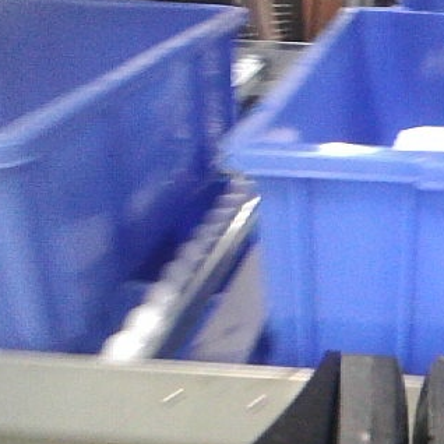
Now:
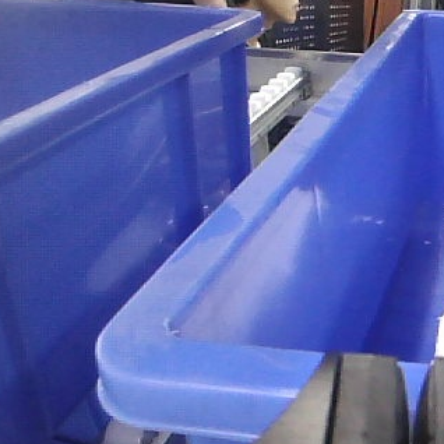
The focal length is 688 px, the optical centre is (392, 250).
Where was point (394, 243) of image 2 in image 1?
hidden
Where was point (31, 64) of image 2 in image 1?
[76, 46]
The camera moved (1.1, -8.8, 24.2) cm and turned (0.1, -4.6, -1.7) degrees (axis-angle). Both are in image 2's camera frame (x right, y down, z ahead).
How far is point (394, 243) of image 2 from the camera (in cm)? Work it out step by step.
In image 1: hidden, so can't triangulate
Depth by eye ≈ 51.0 cm
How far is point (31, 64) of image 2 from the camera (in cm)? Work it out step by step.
In image 1: (76, 46)
Lens distortion: small
Without the rotation = (76, 46) rotated by (-0.1, 4.6, 1.7) degrees = (147, 46)
Shift in x = 147 − 31 = 116 px
Pixels from centre = 147 − 392 = -245 px
Depth = (focal length × move right − pixels from centre × move ahead) / shift = (688 × 1.1 − (-245) × 24.2) / 116 = (756.8 − (-5929)) / 116 = 6685.8 / 116 = 57.6 cm
